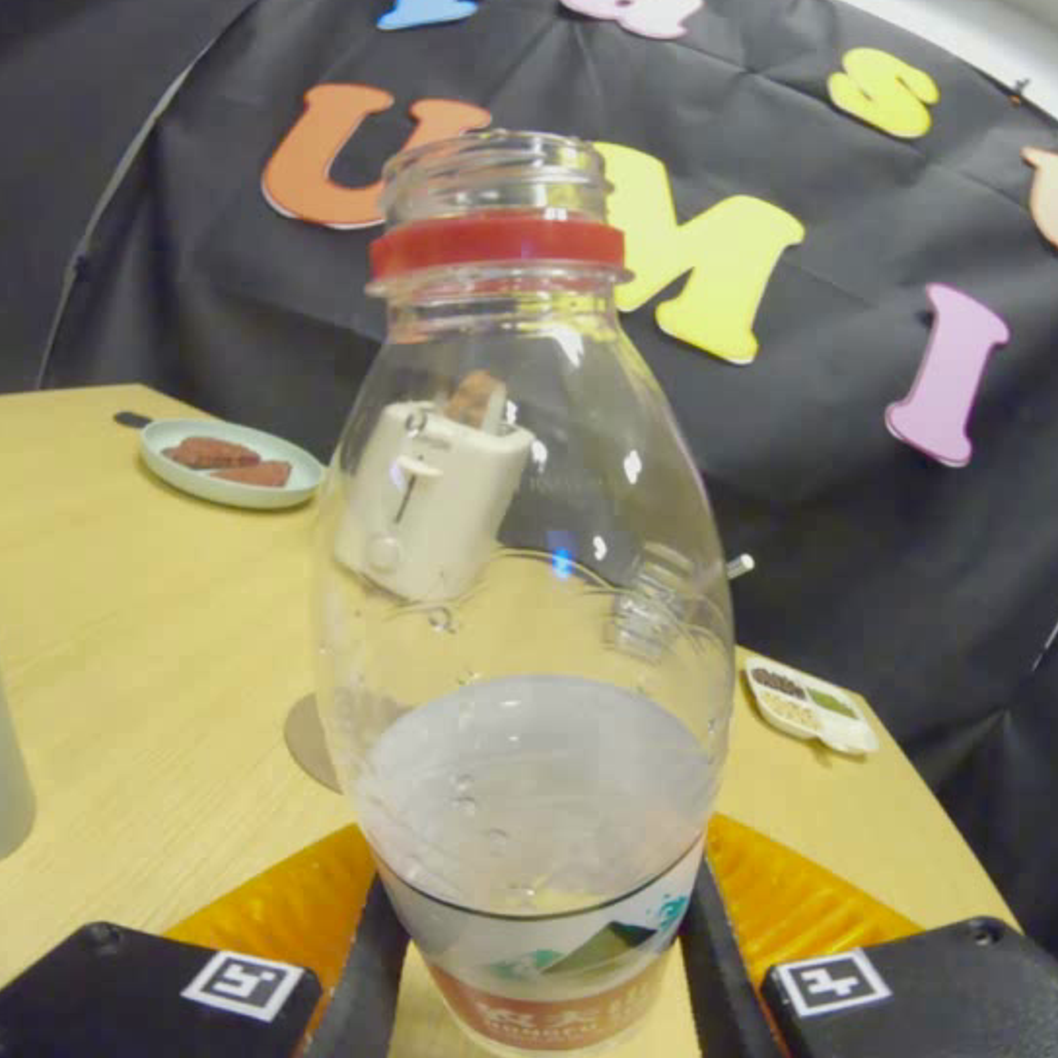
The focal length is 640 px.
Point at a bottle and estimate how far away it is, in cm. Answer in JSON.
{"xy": [526, 656], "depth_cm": 7.5}
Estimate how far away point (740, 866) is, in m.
0.107
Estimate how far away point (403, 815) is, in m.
0.083
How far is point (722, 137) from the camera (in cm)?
69.5
